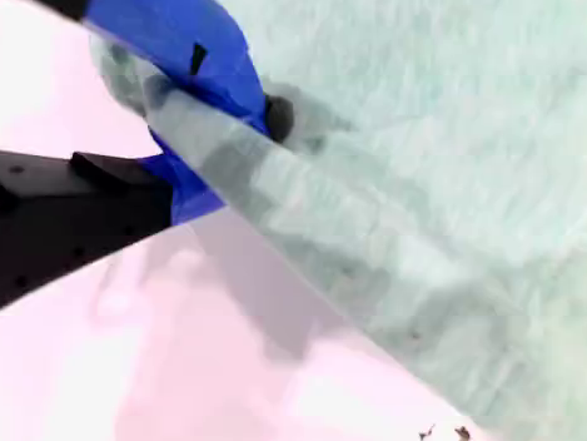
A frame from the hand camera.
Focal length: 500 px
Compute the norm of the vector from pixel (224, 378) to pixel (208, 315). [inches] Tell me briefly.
About 0.7 inches.
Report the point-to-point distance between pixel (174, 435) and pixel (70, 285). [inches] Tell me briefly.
About 2.6 inches, straight-line.
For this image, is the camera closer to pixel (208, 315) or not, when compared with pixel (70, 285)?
Yes.
